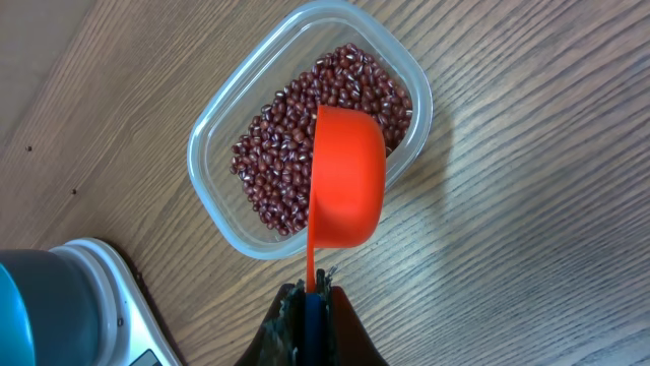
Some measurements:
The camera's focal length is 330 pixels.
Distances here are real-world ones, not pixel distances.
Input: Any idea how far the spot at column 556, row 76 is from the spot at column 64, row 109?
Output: approx. 51.8 cm
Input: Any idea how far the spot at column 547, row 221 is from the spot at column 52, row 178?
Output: approx. 54.1 cm
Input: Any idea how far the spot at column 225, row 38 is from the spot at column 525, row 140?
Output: approx. 26.7 cm
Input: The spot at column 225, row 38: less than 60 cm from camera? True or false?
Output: true
